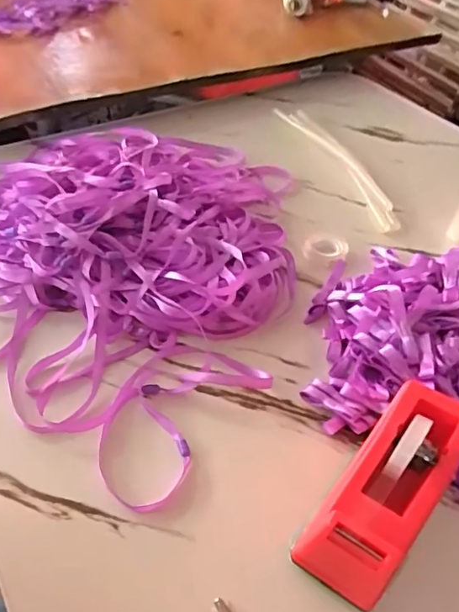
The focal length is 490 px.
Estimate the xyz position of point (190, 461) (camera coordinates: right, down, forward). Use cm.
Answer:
(-3.2, 12.7, 37.7)

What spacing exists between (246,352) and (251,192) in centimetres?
25.9

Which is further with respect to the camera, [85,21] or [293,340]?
[85,21]

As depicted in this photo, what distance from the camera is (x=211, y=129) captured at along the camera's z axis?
0.850 metres

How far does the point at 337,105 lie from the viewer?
0.934 m

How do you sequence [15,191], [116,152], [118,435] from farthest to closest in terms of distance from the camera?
[116,152], [15,191], [118,435]

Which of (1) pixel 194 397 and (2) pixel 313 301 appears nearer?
(1) pixel 194 397

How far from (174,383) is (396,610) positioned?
9.59 inches

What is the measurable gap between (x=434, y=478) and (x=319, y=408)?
0.122 m

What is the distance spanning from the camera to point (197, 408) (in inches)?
16.58

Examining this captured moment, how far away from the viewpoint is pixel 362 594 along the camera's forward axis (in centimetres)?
29.5

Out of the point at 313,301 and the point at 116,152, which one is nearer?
the point at 313,301

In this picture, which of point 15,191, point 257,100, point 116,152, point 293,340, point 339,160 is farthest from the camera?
point 257,100

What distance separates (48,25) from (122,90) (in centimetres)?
28.9

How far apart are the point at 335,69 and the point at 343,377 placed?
0.700 m

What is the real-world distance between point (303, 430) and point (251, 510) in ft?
0.298

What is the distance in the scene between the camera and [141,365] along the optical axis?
0.445 m

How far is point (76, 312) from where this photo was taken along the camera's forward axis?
493mm

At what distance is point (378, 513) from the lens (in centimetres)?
30.2

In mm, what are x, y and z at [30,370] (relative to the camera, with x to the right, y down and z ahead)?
(-181, 60, 426)

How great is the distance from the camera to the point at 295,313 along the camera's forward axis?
51.7cm

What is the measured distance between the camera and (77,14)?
1.016 metres

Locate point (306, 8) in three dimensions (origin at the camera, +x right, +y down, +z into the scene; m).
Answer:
(0.126, -0.517, 1.058)
